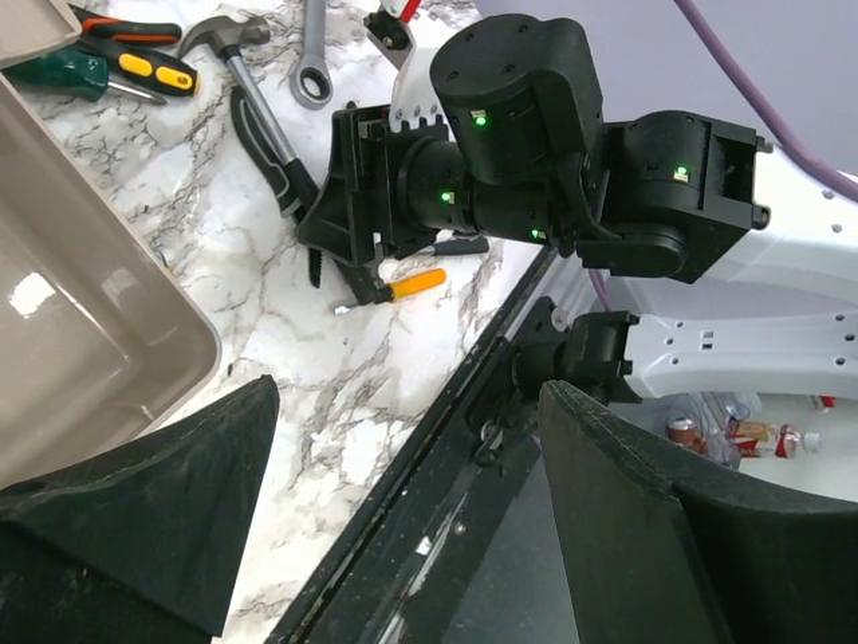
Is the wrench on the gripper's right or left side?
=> left
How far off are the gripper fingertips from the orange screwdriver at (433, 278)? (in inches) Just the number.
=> 14.3
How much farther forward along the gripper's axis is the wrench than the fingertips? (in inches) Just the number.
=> 14.7
